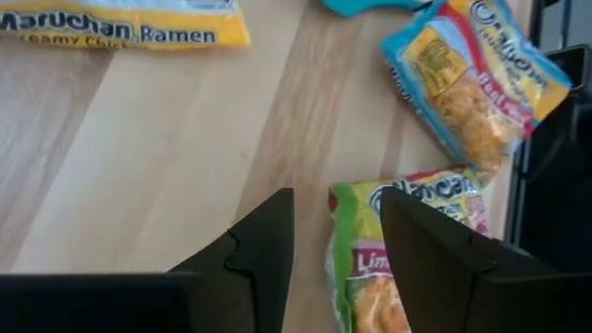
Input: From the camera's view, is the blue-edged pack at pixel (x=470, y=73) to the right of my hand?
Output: Yes.
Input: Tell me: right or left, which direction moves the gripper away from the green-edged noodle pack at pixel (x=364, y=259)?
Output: Left.
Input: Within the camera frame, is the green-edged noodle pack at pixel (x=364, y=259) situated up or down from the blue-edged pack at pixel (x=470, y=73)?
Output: Down.
